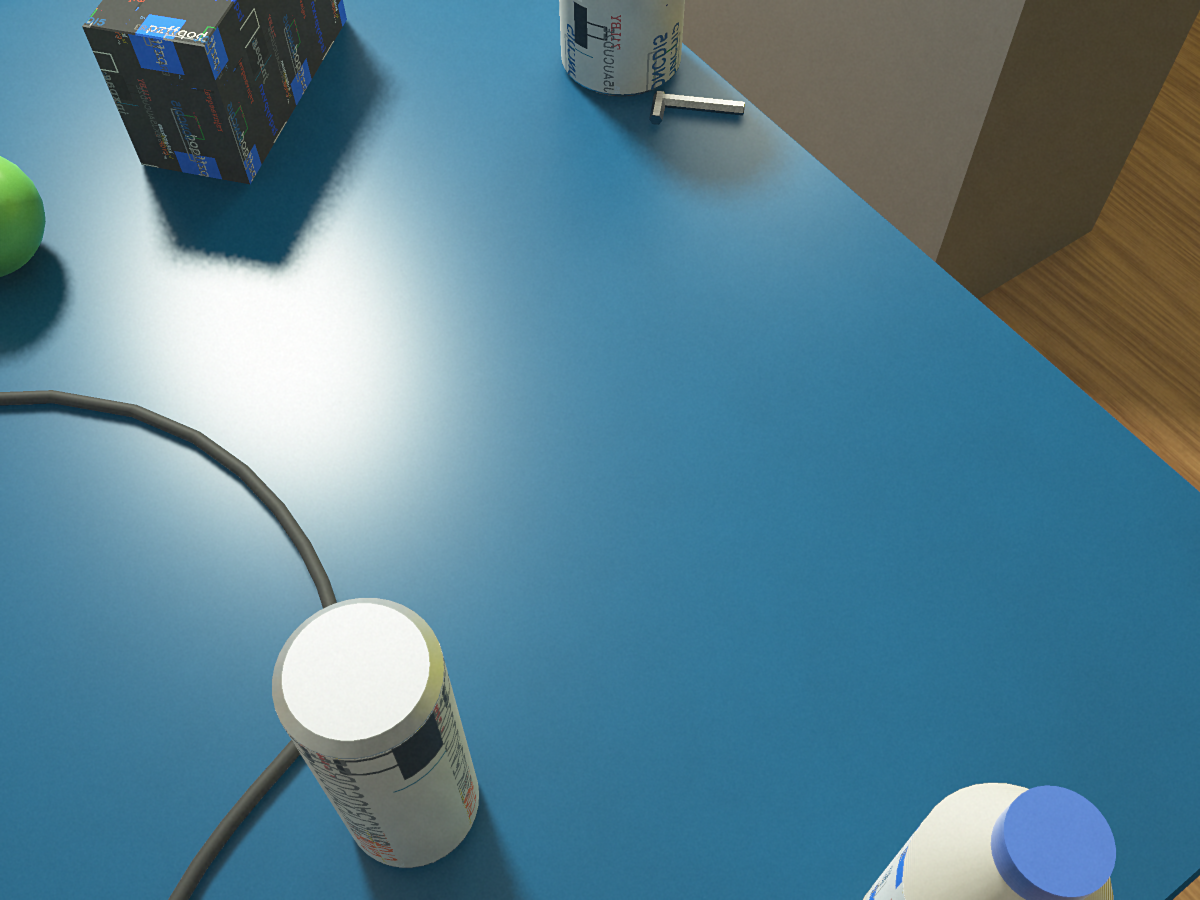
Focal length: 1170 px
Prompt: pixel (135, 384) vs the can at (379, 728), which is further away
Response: pixel (135, 384)

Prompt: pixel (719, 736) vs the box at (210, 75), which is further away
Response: box at (210, 75)

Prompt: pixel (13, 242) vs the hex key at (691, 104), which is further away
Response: hex key at (691, 104)

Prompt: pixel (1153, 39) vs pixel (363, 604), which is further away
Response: pixel (1153, 39)

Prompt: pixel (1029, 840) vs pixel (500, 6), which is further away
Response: pixel (500, 6)

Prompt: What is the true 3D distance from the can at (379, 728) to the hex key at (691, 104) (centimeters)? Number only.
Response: 46.8

